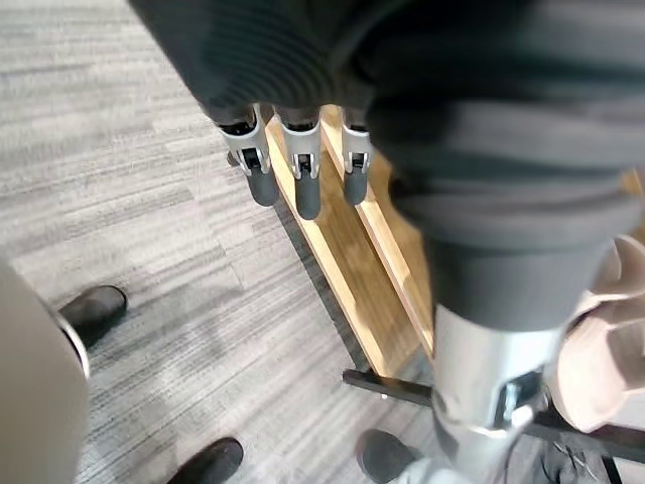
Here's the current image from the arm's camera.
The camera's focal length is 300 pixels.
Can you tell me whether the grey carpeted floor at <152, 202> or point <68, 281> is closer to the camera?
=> point <68, 281>
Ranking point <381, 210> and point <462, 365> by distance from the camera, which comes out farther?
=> point <381, 210>
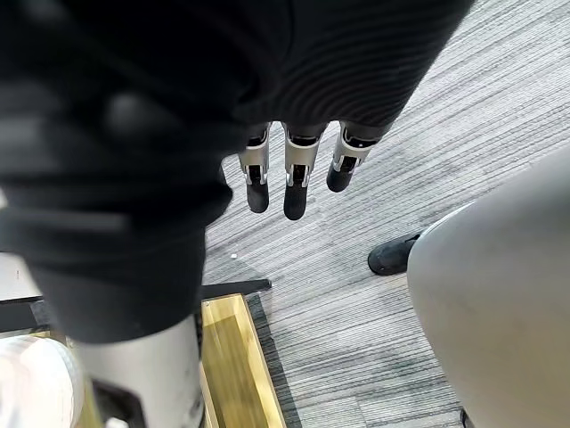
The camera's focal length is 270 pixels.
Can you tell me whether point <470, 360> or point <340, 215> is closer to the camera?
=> point <470, 360>
